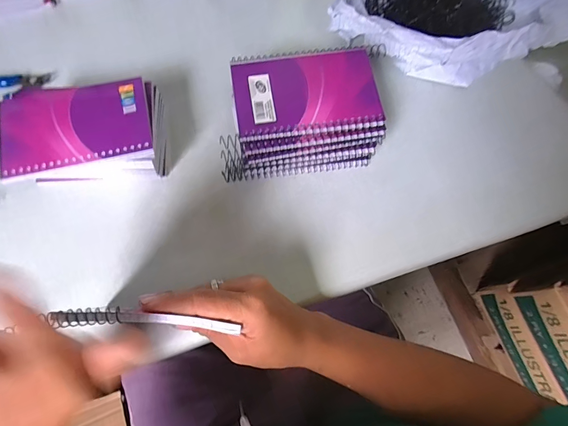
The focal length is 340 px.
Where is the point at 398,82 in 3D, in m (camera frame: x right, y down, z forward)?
(0.126, -0.146, 0.387)

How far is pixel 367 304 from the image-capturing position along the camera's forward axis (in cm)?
46.7

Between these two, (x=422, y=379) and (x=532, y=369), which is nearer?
(x=422, y=379)

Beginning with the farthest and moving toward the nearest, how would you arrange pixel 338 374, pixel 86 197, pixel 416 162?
1. pixel 416 162
2. pixel 86 197
3. pixel 338 374

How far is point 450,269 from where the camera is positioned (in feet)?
3.33

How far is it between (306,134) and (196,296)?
0.542 ft

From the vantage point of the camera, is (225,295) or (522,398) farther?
(522,398)

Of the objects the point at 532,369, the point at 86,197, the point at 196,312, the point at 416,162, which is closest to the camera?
the point at 196,312

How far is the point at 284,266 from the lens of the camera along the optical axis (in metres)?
0.33

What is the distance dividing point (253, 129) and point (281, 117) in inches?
1.10

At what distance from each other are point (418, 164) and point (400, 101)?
0.239 ft

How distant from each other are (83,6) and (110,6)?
0.107ft

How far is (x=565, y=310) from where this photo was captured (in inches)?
27.96

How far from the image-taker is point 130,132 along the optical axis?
0.29 metres

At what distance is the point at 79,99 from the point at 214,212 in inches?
6.37

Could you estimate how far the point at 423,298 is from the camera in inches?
44.53

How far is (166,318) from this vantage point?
0.23 meters

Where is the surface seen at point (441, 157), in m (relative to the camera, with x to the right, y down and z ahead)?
(0.169, -0.060, 0.380)

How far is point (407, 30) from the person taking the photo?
347mm

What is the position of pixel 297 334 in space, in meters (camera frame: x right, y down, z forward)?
(0.009, 0.093, 0.259)

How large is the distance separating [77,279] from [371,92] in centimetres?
32.3

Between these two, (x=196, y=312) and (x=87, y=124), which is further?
(x=87, y=124)

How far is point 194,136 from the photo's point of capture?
0.36m
